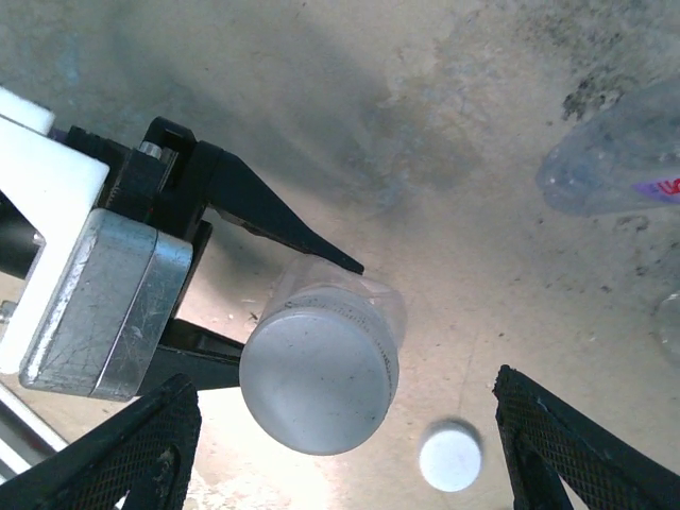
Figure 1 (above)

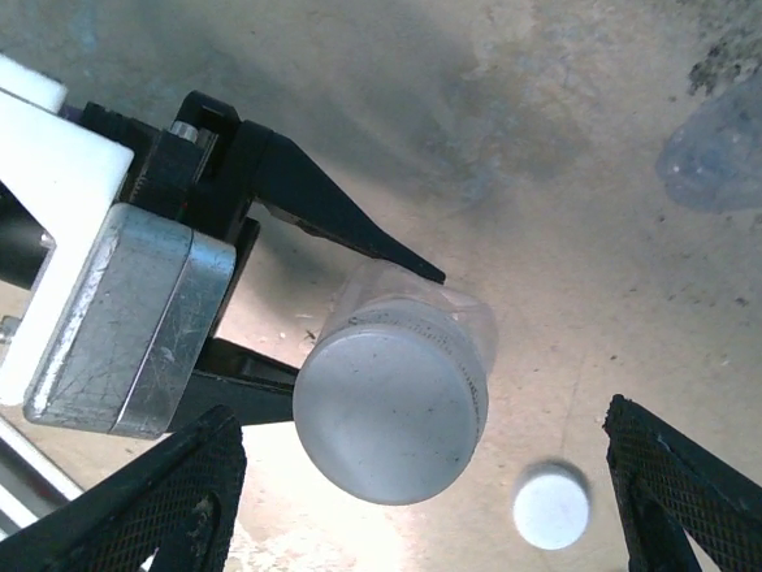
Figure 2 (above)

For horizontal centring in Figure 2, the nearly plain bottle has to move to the left.
